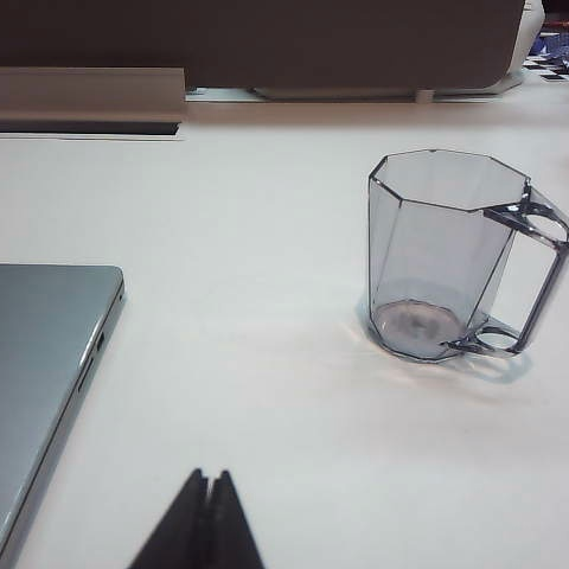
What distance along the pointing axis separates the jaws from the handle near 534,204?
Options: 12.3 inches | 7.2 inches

7.2 inches

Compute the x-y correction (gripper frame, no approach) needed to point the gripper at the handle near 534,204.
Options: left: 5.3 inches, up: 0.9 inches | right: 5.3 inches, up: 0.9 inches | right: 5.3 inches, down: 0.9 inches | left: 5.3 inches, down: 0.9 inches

right: 5.3 inches, down: 0.9 inches

